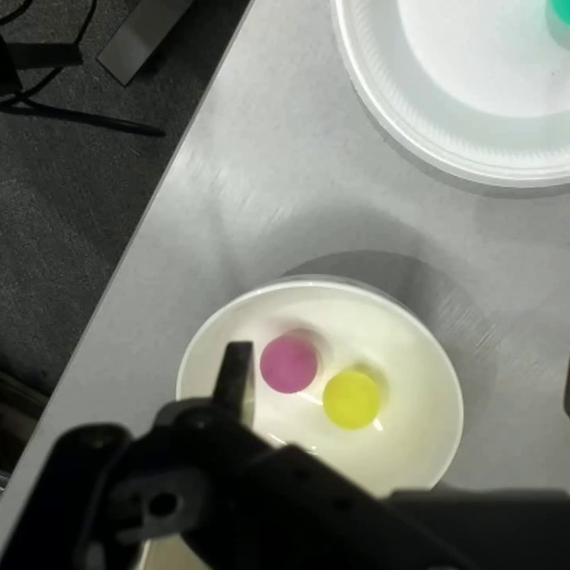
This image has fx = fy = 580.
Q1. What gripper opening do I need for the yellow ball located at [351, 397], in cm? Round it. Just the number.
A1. 4

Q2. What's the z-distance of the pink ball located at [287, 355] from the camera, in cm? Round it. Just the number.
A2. 40

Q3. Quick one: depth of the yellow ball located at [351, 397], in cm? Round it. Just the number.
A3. 39

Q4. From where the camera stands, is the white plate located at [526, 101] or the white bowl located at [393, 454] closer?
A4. white plate

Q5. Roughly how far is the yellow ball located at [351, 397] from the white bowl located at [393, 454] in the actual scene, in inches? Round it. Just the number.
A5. 2

